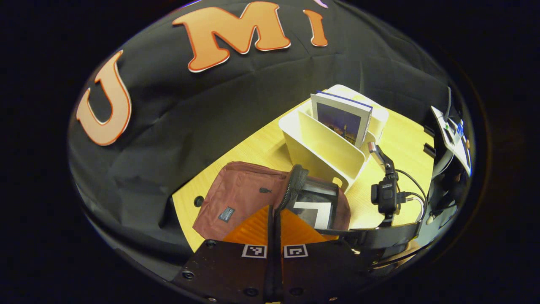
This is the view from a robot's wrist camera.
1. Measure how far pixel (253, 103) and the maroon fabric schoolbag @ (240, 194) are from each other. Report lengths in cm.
The direct distance between pixel (253, 103) and the maroon fabric schoolbag @ (240, 194) works out to 37.0 cm.
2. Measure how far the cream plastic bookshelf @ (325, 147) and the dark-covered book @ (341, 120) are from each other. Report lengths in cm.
The direct distance between the cream plastic bookshelf @ (325, 147) and the dark-covered book @ (341, 120) works out to 12.4 cm.
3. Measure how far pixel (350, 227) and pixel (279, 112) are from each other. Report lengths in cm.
The direct distance between pixel (350, 227) and pixel (279, 112) works out to 60.3 cm.
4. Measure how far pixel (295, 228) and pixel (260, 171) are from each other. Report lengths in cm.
The direct distance between pixel (295, 228) and pixel (260, 171) works out to 27.9 cm.
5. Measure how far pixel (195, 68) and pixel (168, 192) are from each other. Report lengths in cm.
The direct distance between pixel (195, 68) and pixel (168, 192) works out to 57.4 cm.
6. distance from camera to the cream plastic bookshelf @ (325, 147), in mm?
The camera sees the cream plastic bookshelf @ (325, 147) at a depth of 387 mm.
